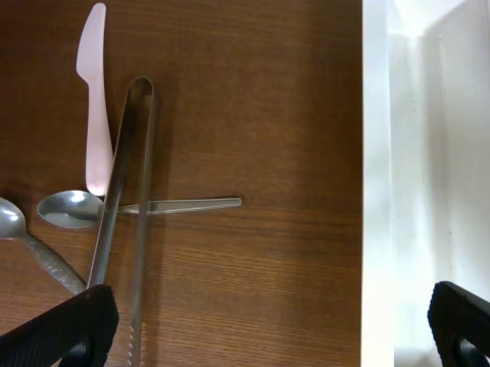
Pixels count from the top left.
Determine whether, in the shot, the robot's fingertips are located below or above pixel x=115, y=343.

above

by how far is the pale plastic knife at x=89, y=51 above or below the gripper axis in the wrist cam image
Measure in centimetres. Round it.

up 5

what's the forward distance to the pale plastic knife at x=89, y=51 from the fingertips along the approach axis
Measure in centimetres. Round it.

23

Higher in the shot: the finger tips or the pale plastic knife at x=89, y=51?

the pale plastic knife at x=89, y=51

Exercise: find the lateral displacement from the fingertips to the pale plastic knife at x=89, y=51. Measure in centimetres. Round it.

left 16

